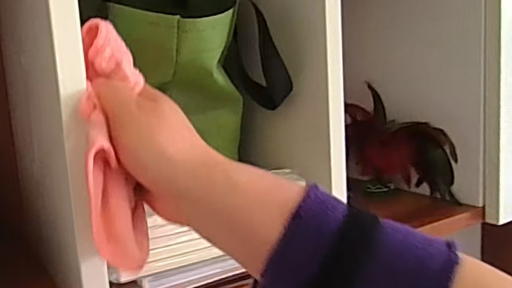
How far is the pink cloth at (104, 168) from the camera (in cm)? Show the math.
Edges: (109, 21), (115, 268)
Physical size ≈ 16.0 cm
Size in pixels = √((115 − 109)² + (268 − 21)²) = 247 px
Focal length ≈ 500 px
Distance = focal length × physical size ÷ size in pixels = 500 × 16.0 ÷ 247 = 32.4 cm
